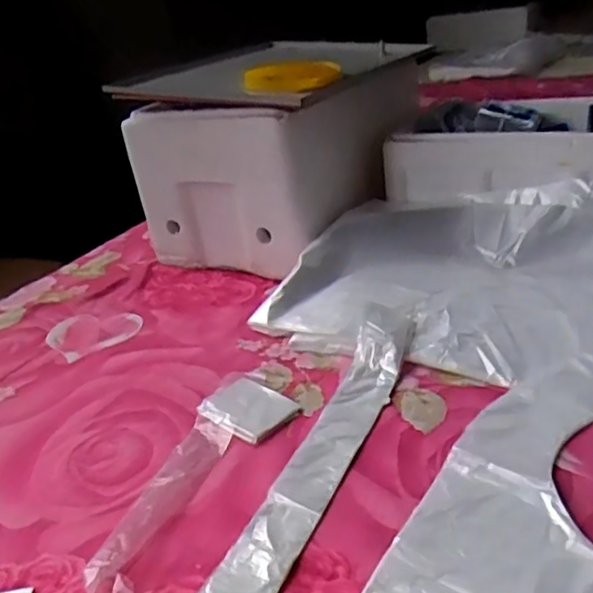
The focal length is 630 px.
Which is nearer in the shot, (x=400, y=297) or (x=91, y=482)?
(x=91, y=482)

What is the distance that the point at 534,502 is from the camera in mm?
472

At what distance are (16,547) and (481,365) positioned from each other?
1.449 ft

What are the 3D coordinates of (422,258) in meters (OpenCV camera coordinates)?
(0.155, -0.046, 0.773)

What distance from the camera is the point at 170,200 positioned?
34.52 inches

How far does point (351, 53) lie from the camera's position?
1031 mm

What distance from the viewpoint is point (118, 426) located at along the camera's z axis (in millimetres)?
625

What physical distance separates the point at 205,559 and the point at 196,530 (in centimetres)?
2.7

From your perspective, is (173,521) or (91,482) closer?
(173,521)

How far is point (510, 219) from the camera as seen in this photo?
2.639ft

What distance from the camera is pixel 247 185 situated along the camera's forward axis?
80.2 centimetres

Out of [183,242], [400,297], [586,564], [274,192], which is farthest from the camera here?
[183,242]

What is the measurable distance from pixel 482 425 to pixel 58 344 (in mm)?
517

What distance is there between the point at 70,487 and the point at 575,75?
78.62 inches

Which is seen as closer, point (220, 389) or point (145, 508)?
point (145, 508)

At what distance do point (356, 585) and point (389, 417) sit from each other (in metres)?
0.182

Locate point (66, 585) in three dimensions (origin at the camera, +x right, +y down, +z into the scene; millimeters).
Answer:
(-170, 213, 465)

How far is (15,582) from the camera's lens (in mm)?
471

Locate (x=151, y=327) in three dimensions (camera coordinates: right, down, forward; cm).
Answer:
(-18.2, 3.9, 79.1)

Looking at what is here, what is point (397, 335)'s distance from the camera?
0.658m

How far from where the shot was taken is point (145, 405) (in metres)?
0.649

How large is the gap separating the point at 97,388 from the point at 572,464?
0.471m

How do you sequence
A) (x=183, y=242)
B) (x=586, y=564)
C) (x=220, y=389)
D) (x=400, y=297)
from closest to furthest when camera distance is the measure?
(x=586, y=564) < (x=220, y=389) < (x=400, y=297) < (x=183, y=242)
